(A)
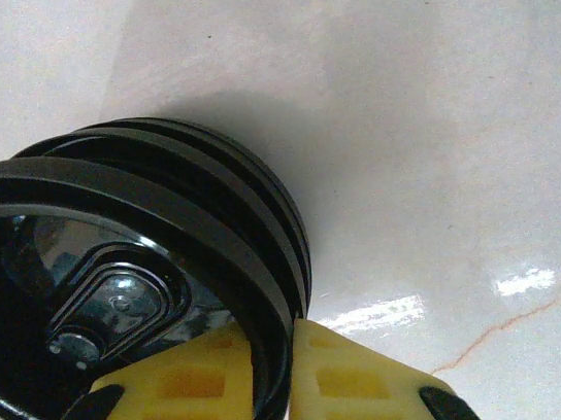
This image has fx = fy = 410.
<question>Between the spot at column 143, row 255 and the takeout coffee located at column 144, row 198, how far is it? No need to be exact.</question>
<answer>About 3 cm apart.</answer>
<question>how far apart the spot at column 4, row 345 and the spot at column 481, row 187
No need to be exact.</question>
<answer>Around 13 cm, point to point.</answer>
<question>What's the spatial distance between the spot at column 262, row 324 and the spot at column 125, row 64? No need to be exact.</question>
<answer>I'd say 9 cm.</answer>
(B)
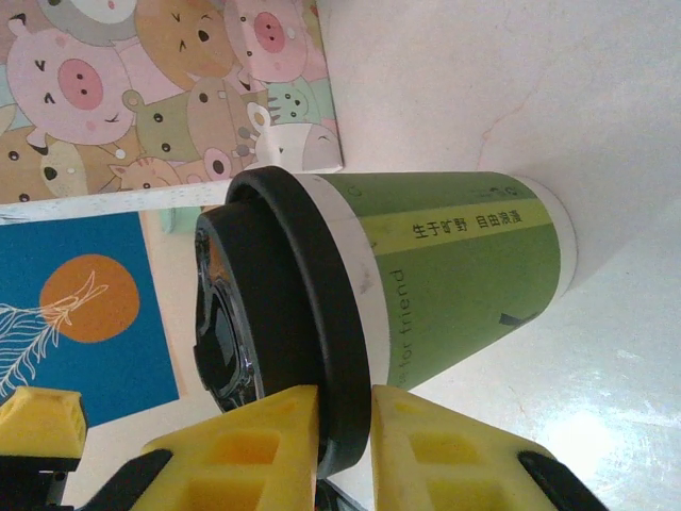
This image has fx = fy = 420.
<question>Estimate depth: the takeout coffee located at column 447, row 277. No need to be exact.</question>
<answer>Maybe 11 cm.</answer>
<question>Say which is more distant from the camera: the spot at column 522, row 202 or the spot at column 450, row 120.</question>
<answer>The spot at column 450, row 120 is further.</answer>
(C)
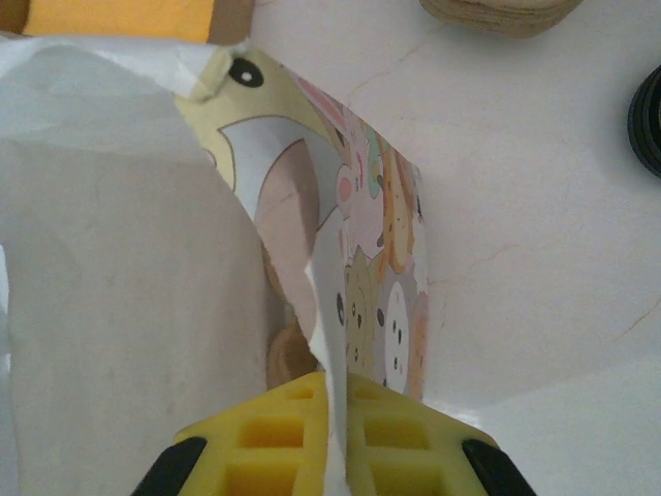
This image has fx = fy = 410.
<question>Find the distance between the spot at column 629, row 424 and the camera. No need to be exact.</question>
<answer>Estimated at 30 cm.</answer>
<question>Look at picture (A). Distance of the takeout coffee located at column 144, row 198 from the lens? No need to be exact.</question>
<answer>Somewhere near 7 cm.</answer>
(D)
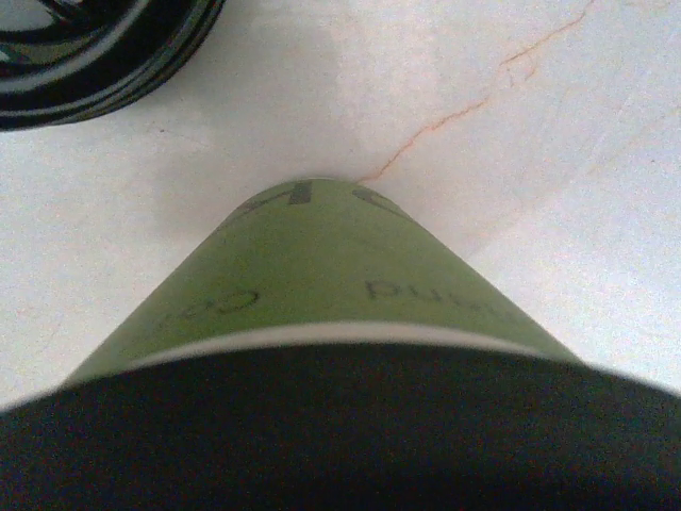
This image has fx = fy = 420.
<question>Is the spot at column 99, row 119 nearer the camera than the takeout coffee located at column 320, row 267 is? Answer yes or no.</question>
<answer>No</answer>
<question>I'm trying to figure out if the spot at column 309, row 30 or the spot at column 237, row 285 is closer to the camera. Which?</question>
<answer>It looks like the spot at column 237, row 285 is nearer.</answer>
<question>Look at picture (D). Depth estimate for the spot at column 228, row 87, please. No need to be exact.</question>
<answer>Around 11 cm.</answer>
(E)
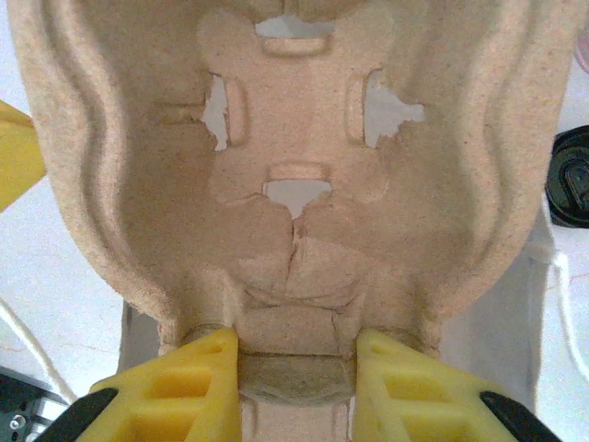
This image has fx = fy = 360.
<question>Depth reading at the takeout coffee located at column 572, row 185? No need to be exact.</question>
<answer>About 33 cm.</answer>
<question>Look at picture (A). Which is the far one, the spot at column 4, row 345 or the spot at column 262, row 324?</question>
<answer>The spot at column 4, row 345 sits farther back.</answer>
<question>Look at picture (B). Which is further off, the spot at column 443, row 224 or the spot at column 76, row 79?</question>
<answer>The more distant is the spot at column 76, row 79.</answer>
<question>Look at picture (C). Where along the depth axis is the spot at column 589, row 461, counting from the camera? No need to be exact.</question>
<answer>30 cm or so.</answer>
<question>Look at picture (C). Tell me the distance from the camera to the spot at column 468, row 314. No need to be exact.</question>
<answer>Roughly 32 cm.</answer>
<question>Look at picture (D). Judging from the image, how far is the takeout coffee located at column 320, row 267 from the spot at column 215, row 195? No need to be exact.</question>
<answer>Around 7 cm, point to point.</answer>
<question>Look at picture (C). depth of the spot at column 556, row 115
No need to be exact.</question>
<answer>Close to 29 cm.</answer>
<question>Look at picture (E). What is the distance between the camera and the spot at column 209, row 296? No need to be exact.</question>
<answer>9 cm, roughly.</answer>
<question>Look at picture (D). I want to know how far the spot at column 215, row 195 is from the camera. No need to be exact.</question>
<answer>12 cm or so.</answer>
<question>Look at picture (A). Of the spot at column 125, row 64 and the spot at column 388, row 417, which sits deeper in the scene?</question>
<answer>The spot at column 125, row 64 is more distant.</answer>
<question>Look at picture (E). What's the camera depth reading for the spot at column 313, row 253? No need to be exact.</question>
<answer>9 cm.</answer>
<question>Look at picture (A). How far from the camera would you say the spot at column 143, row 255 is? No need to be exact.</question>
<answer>It's roughly 9 cm from the lens.</answer>
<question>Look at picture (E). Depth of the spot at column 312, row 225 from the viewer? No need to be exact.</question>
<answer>It's about 10 cm away.</answer>
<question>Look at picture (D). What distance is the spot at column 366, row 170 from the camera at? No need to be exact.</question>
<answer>About 12 cm from the camera.</answer>
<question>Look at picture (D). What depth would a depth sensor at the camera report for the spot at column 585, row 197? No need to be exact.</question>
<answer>Estimated at 14 cm.</answer>
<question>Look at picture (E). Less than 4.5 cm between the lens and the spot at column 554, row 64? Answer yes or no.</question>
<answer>No</answer>
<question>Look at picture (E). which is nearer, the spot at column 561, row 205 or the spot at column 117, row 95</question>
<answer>The spot at column 117, row 95 is nearer the lens.</answer>
